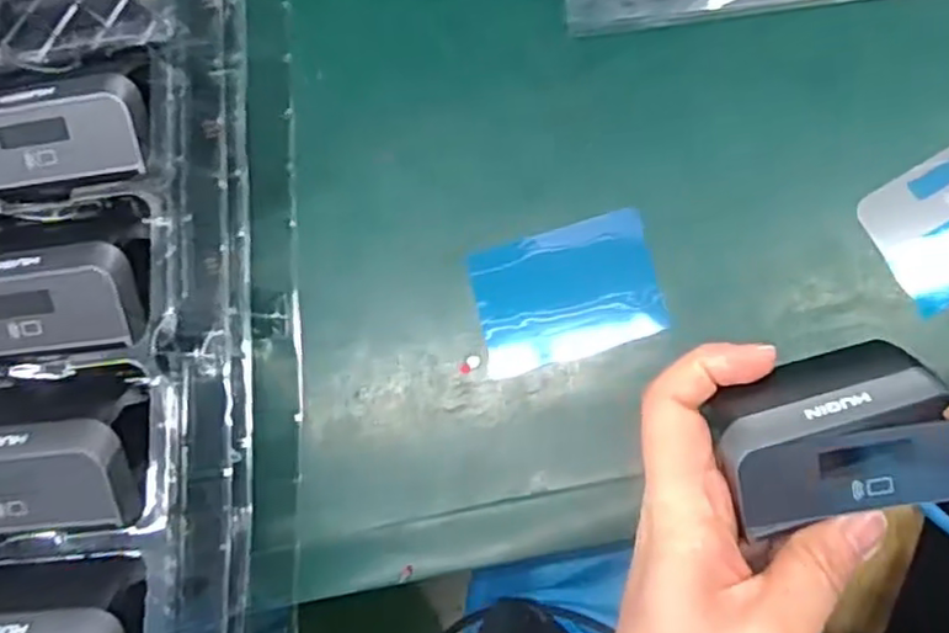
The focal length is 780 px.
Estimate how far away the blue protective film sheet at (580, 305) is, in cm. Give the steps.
Edges: (478, 320), (655, 270)
Physical size ≈ 7.2 cm
Apparent size = √((655 − 478)² + (320 − 270)²) = 184 px
Distance from the camera = focal length × physical size / apparent size = 780 × 7.2 / 184 = 30.5 cm
